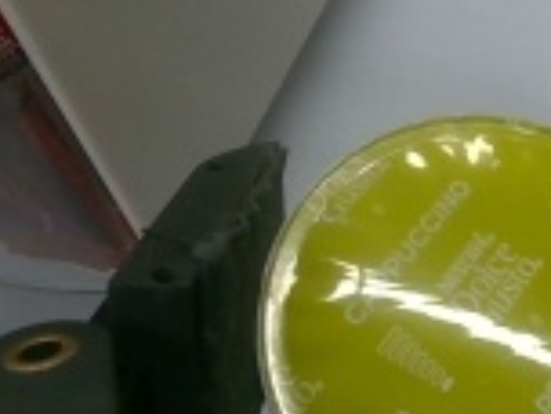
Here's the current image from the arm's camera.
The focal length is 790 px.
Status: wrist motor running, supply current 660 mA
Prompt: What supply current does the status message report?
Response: 660 mA

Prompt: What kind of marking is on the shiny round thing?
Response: It has pale printed lettering running diagonally across it.

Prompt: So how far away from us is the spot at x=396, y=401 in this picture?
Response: 0.082 m.

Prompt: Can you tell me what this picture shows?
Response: A close-up of a round, shiny yellow-green Nescafé Dolce Gusto lid beside a dark gripper part, with a pale surface and a partly visible white and red object behind.

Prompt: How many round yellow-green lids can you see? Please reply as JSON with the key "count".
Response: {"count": 1}

